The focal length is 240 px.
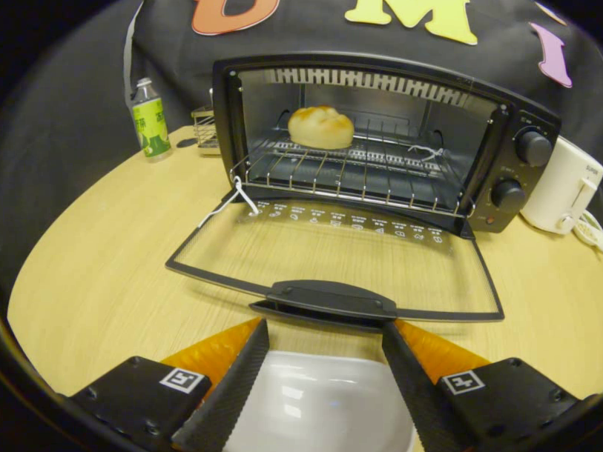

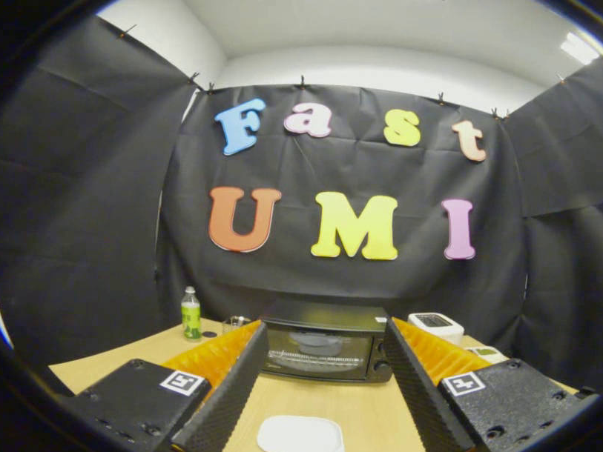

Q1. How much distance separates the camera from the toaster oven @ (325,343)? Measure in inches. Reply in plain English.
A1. The toaster oven @ (325,343) is at a depth of 17.8 in.

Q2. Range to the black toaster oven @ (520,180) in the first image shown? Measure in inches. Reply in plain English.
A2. The camera sees the black toaster oven @ (520,180) in the first image shown at a depth of 6.5 in.

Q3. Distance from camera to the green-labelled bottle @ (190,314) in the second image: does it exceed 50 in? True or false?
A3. False

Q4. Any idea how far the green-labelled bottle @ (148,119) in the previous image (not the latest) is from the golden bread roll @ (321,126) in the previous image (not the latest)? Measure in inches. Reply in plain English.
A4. The 3D distance between the green-labelled bottle @ (148,119) in the previous image (not the latest) and the golden bread roll @ (321,126) in the previous image (not the latest) comes to 13.5 in.

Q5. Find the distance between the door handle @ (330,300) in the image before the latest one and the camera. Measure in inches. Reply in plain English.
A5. The camera sees the door handle @ (330,300) in the image before the latest one at a depth of 5.5 in.

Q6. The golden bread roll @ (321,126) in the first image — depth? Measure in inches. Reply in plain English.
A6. Along the camera's viewing axis, the golden bread roll @ (321,126) in the first image is 9.2 in out.

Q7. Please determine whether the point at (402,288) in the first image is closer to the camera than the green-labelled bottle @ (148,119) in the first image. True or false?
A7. True

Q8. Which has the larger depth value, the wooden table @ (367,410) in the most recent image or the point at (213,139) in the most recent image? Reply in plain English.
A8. Of the wooden table @ (367,410) in the most recent image and the point at (213,139) in the most recent image, the one sitting further away is the point at (213,139) in the most recent image.

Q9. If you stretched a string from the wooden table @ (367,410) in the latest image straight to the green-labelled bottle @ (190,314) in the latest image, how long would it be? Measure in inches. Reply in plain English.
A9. The actual distance between the wooden table @ (367,410) in the latest image and the green-labelled bottle @ (190,314) in the latest image is close to 22.2 in.

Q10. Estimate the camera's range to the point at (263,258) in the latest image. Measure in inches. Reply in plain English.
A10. By my estimate, the point at (263,258) in the latest image is 37.0 in from the camera.

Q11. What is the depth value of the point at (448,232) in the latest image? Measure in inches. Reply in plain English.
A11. Measured from the camera, the point at (448,232) in the latest image is 35.1 in away.

